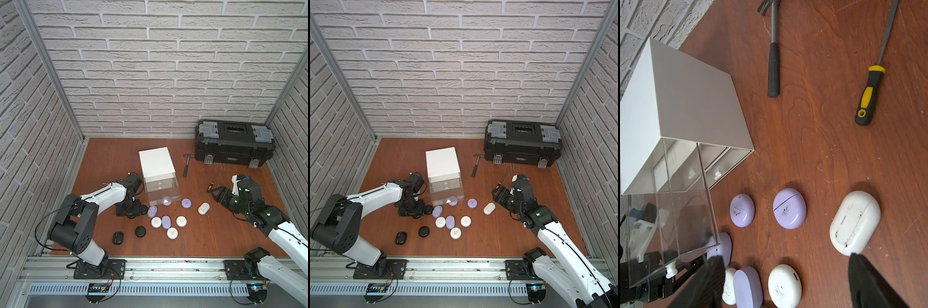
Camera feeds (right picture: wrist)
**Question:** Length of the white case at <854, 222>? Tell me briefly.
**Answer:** The object referred to as the white case at <854, 222> is roughly 0.065 m long.

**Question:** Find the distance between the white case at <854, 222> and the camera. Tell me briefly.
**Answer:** The camera sees the white case at <854, 222> at a depth of 0.205 m.

